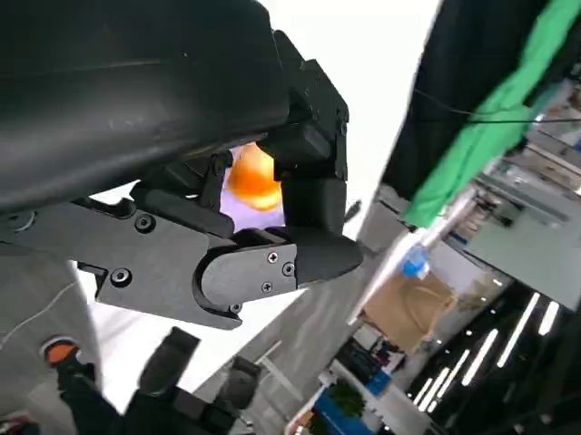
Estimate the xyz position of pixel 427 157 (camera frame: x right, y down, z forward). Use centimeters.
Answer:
(30.7, -14.5, 83.2)

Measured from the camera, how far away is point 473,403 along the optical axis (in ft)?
15.052

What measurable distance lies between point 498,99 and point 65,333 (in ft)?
5.365

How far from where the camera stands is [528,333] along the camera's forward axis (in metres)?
4.438

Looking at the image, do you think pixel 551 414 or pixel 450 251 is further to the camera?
pixel 450 251

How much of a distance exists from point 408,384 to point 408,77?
617.4 centimetres

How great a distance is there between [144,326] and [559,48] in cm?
99.1

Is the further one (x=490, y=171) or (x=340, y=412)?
(x=340, y=412)

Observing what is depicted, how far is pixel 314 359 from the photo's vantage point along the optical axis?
16.836 ft

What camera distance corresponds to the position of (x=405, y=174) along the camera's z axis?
892 millimetres

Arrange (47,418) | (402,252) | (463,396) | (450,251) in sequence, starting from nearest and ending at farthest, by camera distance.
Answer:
(402,252), (47,418), (463,396), (450,251)

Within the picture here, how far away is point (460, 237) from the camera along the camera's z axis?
5.426m

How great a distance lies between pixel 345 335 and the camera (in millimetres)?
5924

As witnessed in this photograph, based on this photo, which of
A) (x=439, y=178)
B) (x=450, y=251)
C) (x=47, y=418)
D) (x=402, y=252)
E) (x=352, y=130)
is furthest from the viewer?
(x=450, y=251)

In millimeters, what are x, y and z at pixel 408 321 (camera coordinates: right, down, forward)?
(404, 367, 1270)

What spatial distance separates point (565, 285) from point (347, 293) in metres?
3.411

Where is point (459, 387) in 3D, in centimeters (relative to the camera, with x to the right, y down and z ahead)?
(229.6, 236.9, 494.7)

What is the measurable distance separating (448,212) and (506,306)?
191.50 inches

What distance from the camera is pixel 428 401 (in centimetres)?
523.5

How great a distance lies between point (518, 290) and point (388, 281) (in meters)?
4.776

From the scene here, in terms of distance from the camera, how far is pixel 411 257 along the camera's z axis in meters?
1.276

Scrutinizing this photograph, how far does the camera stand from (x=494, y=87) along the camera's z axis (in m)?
0.669

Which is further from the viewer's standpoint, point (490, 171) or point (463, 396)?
point (463, 396)
